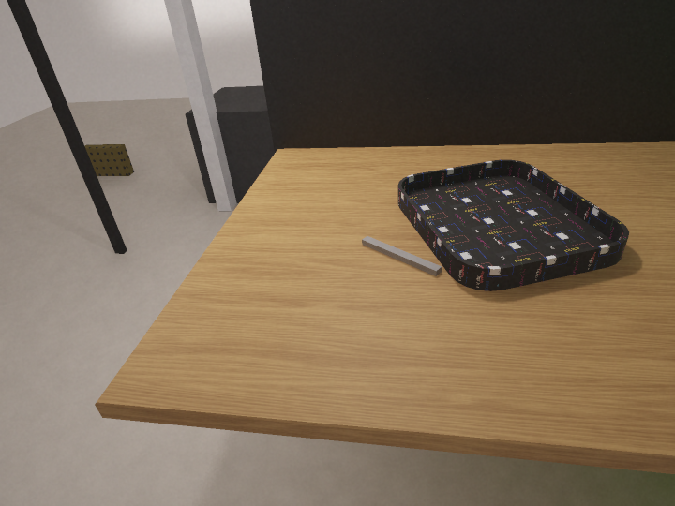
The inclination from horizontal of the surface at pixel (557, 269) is 90 deg.
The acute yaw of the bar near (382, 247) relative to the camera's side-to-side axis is 44 deg.
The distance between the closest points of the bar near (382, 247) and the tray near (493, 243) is 0.9 cm.
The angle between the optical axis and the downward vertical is 56 deg.
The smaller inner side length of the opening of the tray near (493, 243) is 27.8 cm.
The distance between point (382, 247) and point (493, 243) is 19.0 cm.
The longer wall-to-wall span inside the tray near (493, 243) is 34.2 cm.
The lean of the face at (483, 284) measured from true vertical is 0 deg.
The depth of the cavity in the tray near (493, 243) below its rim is 3.4 cm.
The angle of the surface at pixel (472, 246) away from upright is 90 deg.
